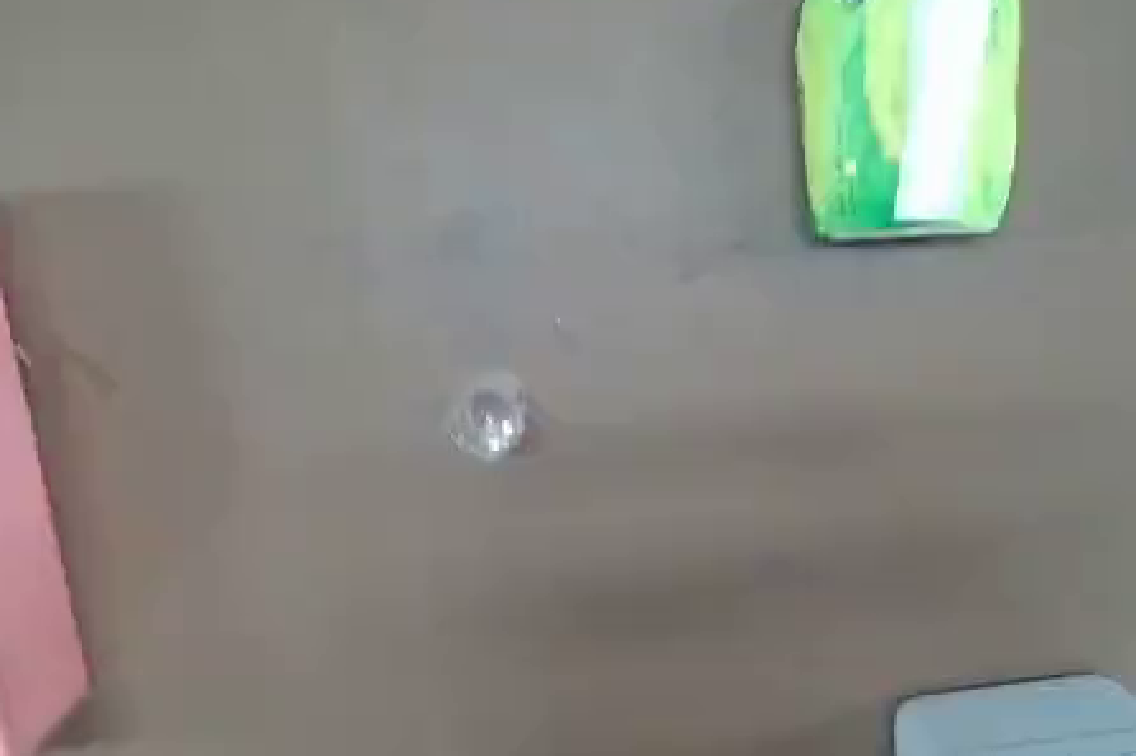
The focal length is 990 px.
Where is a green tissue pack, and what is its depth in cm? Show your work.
Pixel: (905, 34)
Endpoints: (799, 80), (1018, 71)
Size in pixels = √((1018 - 799)² + (80 - 71)²) = 219 px
Physical size ≈ 10.8 cm
Depth = focal length · physical size / size in pixels = 990 · 10.8 / 219 = 48.8 cm
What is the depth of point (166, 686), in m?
0.621
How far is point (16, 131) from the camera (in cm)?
54.3
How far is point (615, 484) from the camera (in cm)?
58.9
